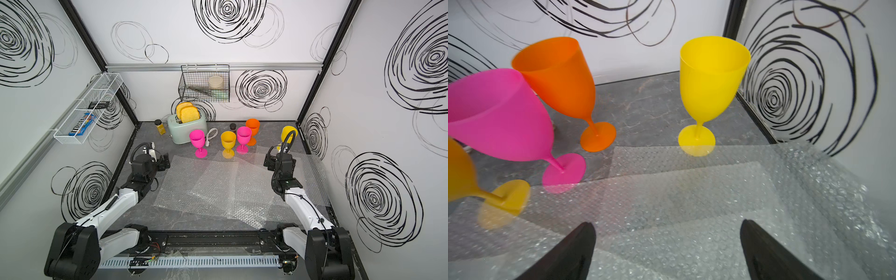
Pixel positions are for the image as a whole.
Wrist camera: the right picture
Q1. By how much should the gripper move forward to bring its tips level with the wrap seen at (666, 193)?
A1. Close to 131 millimetres.

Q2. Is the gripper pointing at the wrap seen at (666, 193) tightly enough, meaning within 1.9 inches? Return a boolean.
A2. False

